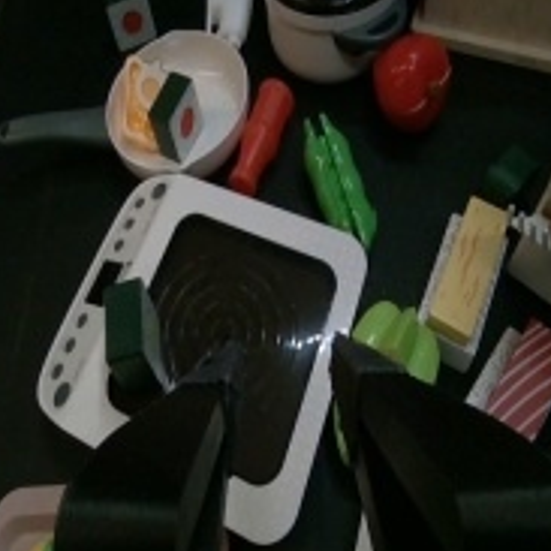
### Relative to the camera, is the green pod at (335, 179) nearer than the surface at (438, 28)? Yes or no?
Yes

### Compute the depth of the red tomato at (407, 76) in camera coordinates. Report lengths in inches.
About 13.2 in.

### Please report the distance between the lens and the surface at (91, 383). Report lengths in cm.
27.8 cm.

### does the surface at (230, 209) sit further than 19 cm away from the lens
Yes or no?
Yes

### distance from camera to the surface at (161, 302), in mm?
Somewhere near 296 mm.

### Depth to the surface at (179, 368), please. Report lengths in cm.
The camera is 28.1 cm from the surface at (179, 368).

